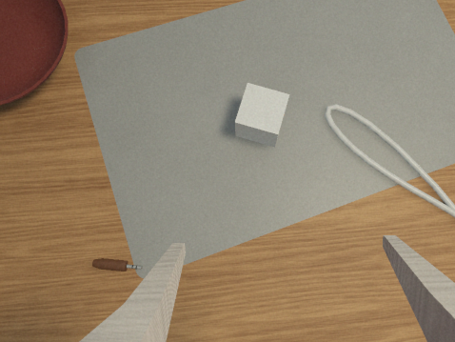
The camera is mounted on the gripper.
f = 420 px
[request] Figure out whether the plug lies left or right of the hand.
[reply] Left.
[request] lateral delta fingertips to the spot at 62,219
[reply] Left 7.5 inches.
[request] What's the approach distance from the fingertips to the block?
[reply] 9.4 inches.
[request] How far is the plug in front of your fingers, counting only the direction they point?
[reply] 7.5 inches.
